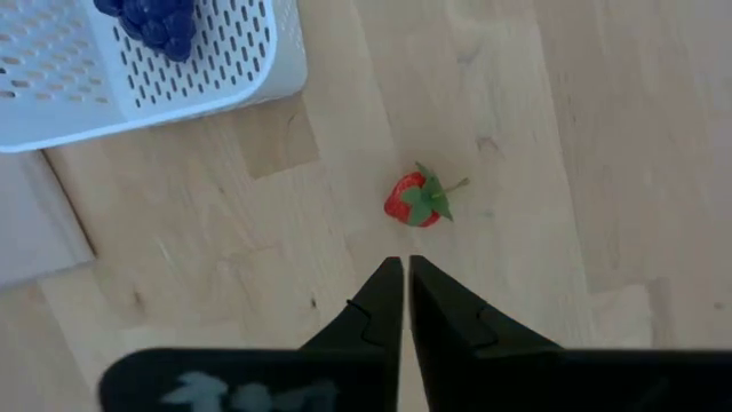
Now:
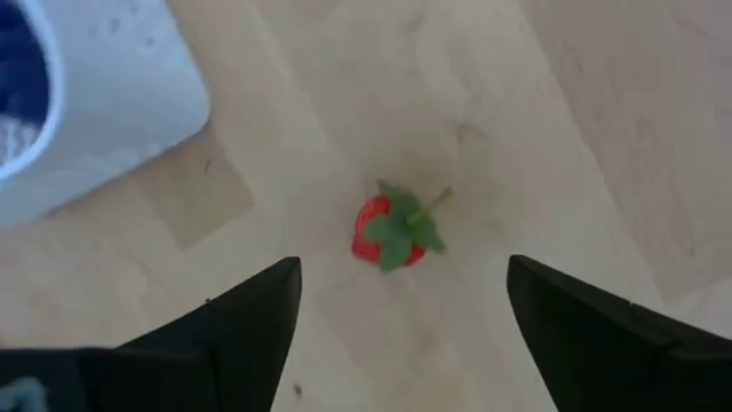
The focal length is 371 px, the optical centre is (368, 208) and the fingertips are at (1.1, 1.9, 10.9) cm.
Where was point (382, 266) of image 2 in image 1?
[407, 222]
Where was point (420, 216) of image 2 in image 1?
[441, 194]
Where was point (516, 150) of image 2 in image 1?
[517, 164]
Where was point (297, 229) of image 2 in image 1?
[347, 182]
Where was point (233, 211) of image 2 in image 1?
[302, 158]
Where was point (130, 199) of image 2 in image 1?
[224, 131]
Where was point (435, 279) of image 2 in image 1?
[437, 241]
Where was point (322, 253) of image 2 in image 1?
[360, 205]
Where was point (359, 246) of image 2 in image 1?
[393, 205]
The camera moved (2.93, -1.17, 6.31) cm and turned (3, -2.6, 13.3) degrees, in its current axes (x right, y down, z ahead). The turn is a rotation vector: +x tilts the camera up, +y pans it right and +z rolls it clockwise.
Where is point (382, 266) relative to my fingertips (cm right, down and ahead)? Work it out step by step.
Match in image 1: (407, 222)
Lens distortion: small
With the camera's turn undone = (407, 222) rotated by (-3, 2.6, -13.3) degrees = (429, 230)
Parallax in x = 429 - 382 = 47 px
Pixels from centre = 429 - 368 = 61 px
Depth = (focal length * move right - pixels from centre * move ahead) / parallax = (371 * 2.93 - 61 * 6.31) / 47 = (1087.03 - 384.91) / 47 = 702.12 / 47 = 14.9 cm
Right of the camera = (x - centre x) * depth / focal length = (382 - 368) * 14.9 / 371 = 0.6 cm
Down from the camera = (y - centre y) * depth / focal length = (266 - 208) * 14.9 / 371 = 2.3 cm
Offset = (right, down, depth) - fingertips = (0.6, 2.3, 14.9) - (1.1, 1.9, 10.9) = (-0.5, 0.4, 4.0) cm
Between the fingers? no
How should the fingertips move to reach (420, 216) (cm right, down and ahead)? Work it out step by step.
Match in image 1: (441, 194)
Lens distortion: small
With the camera's turn undone = (441, 194) rotated by (-3, 2.6, -13.3) degrees = (455, 195)
Parallax in x = 455 - 420 = 35 px
Pixels from centre = 455 - 368 = 87 px
Depth = (focal length * move right - pixels from centre * move ahead) / parallax = (371 * 2.93 - 87 * 6.31) / 35 = (1087.03 - 548.97) / 35 = 538.06 / 35 = 15.4 cm
Right of the camera = (x - centre x) * depth / focal length = (420 - 368) * 15.4 / 371 = 2.2 cm
Down from the camera = (y - centre y) * depth / focal length = (216 - 208) * 15.4 / 371 = 0.3 cm
Offset = (right, down, depth) - fingertips = (2.2, 0.3, 15.4) - (1.1, 1.9, 10.9) = (1.1, -1.6, 4.5) cm
Between the fingers? no
